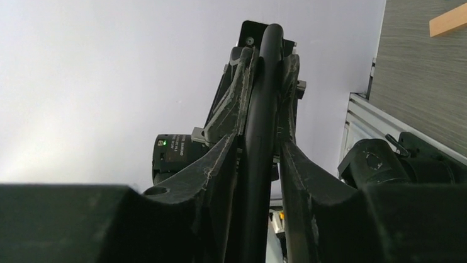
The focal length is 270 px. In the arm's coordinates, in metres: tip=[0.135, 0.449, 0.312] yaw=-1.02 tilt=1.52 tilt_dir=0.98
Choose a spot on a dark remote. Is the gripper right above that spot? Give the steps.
Dark remote: at (266, 67)
Going straight down, the gripper lands: right of the picture
Offset right in the picture ≈ 0.013 m (measured in the arm's xy plane; from this camera angle, the point appears left of the landing spot)
Offset up in the picture ≈ 0.039 m
Picture right, in the arm's axes = (cos(yaw), sin(yaw)) = (cos(-1.02), sin(-1.02)) = (0.523, -0.852)
Picture up, in the arm's axes = (-sin(yaw), cos(yaw)) = (0.852, 0.523)
Move = offset right · picture right + offset up · picture up = 0.013 · (0.523, -0.852) + 0.039 · (0.852, 0.523) = (0.040, 0.009) m
New position = tip + move = (0.135, 0.449) + (0.040, 0.009) = (0.175, 0.458) m
Length of the move = √(0.040² + 0.009²) = 0.041 m
Lined up (within 0.02 m)? 0.041 ≥ 0.02, so no
